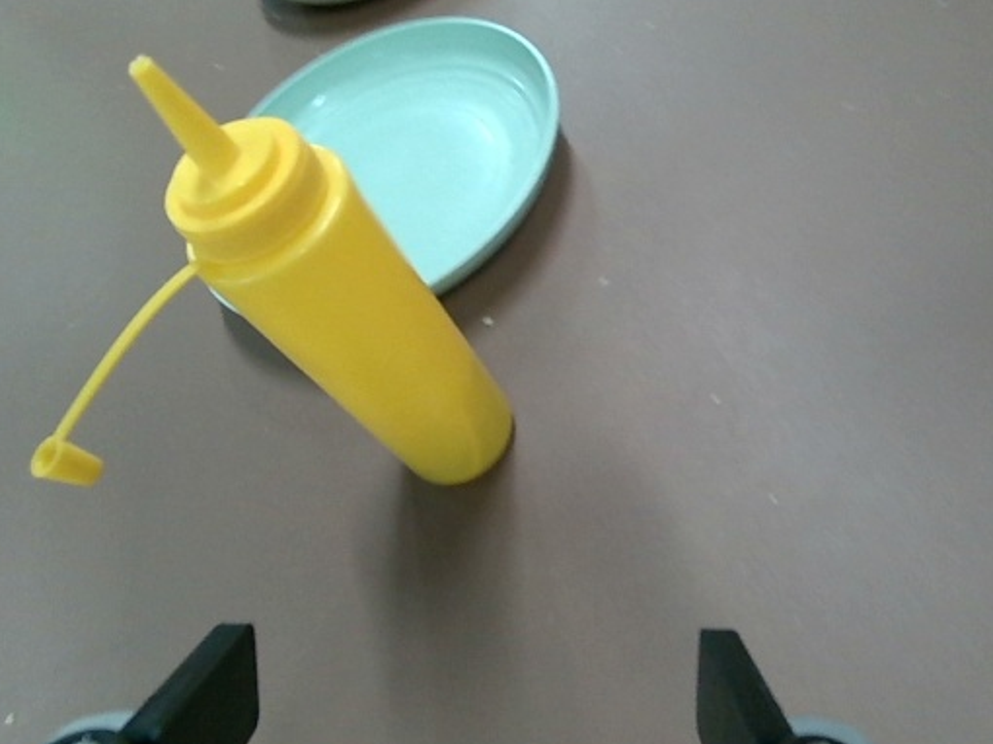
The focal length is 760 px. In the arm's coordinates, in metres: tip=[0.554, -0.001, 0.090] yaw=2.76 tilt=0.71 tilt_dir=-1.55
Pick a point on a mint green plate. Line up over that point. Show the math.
Mint green plate: at (437, 110)
Where the gripper would land: (591, 693)
Error right in the image ≈ -0.068 m
Error up in the image ≈ 0.292 m
Image right, in the arm's axes = (cos(yaw), sin(yaw)) = (cos(2.76), sin(2.76)) = (-0.928, 0.372)
Image up, in the arm's axes = (-sin(yaw), cos(yaw)) = (-0.372, -0.928)
Move = error right × image right + error up × image up = -0.068 × (-0.928, 0.372) + 0.292 × (-0.372, -0.928) = (-0.046, -0.296) m
New position = tip + move = (0.554, -0.001) + (-0.046, -0.296) = (0.508, -0.297) m
Length of the move = √((-0.046)² + (-0.296)²) = 0.300 m
Lined up before moving (within 0.02 m)? 0.300 ≥ 0.02, so no
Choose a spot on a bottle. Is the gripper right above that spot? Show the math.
Bottle: at (271, 217)
Where the gripper would land: (591, 693)
Error right in the image ≈ -0.035 m
Error up in the image ≈ 0.089 m
Image right, in the arm's axes = (cos(yaw), sin(yaw)) = (cos(2.76), sin(2.76)) = (-0.928, 0.372)
Image up, in the arm's axes = (-sin(yaw), cos(yaw)) = (-0.372, -0.928)
Move = error right × image right + error up × image up = -0.035 × (-0.928, 0.372) + 0.089 × (-0.372, -0.928) = (-0.001, -0.096) m
New position = tip + move = (0.554, -0.001) + (-0.001, -0.096) = (0.553, -0.097) m
Length of the move = √((-0.001)² + (-0.096)²) = 0.096 m
Lined up (within 0.02 m)? 0.096 ≥ 0.02, so no
